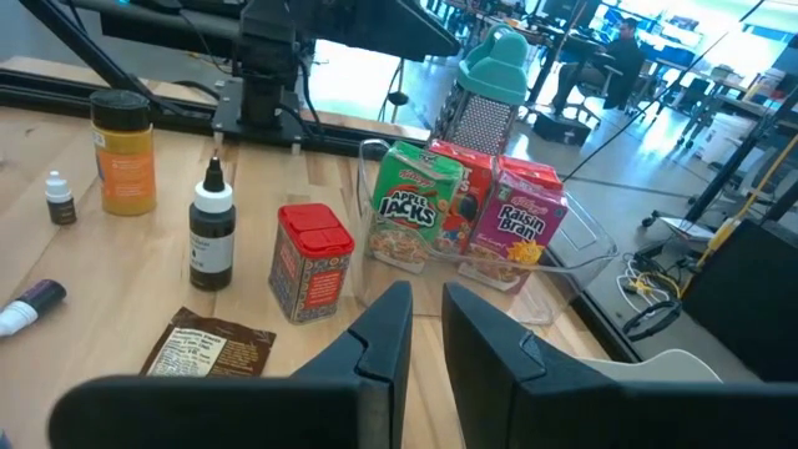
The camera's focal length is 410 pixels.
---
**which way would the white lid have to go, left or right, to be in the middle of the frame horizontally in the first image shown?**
right

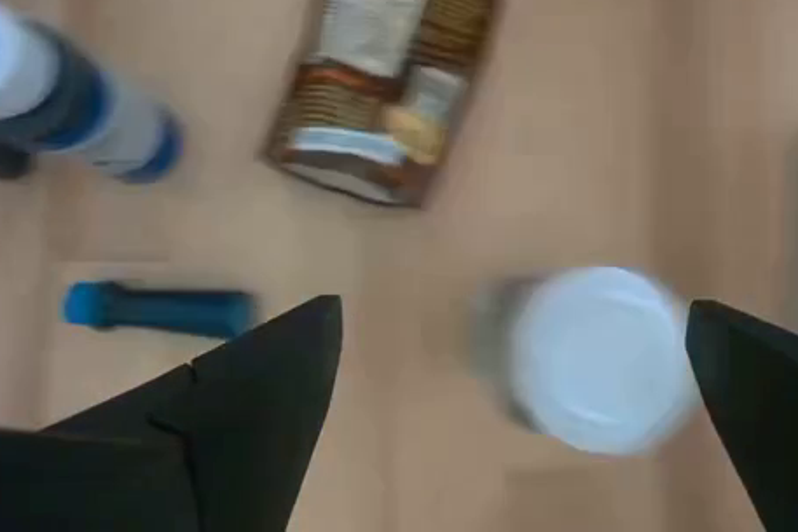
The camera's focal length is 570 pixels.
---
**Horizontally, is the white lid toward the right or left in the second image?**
right

